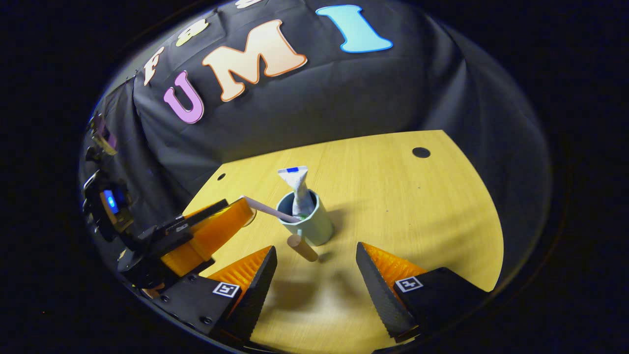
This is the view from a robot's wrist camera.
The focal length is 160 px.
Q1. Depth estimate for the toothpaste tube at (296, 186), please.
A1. 24cm

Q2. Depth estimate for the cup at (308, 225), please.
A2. 23cm

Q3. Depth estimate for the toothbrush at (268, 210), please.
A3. 21cm

